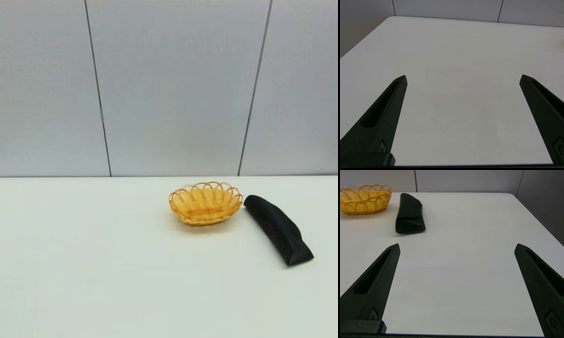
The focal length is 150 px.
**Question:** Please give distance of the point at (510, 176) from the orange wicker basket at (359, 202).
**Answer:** 51.8 cm.

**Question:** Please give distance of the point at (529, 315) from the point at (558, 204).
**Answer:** 60.4 cm.

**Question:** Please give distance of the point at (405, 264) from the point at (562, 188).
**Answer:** 64.9 cm.

